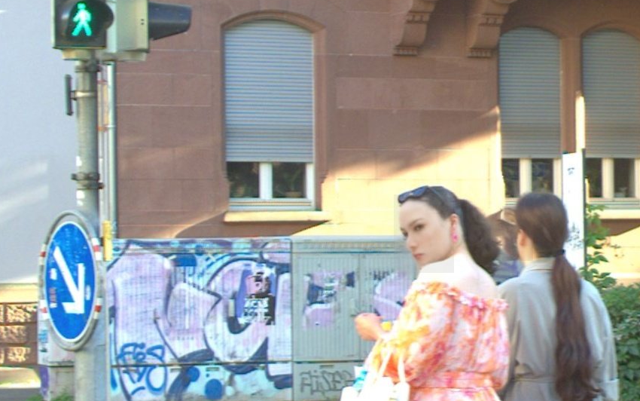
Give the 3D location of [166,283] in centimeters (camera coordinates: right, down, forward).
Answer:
(-147, 79, 2476)

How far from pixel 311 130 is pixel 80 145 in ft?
9.41

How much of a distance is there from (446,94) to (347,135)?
139 cm

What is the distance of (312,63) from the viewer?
30222mm

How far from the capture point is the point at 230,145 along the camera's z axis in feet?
97.0

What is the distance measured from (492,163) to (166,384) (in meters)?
7.45

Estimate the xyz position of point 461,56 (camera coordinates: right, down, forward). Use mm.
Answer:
(1680, -1698, 30747)

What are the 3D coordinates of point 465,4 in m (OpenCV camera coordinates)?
(1.73, -2.32, 30.78)

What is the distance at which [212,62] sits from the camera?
29542mm

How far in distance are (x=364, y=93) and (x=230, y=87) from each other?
1675mm

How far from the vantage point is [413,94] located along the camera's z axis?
100 feet

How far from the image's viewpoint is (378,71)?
3032 centimetres

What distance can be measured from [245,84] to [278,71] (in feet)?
1.46

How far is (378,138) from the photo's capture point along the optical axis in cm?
3030

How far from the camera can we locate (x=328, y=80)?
99.4 ft

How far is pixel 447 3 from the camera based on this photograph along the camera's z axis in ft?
98.6

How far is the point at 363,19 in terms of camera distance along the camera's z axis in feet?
99.3
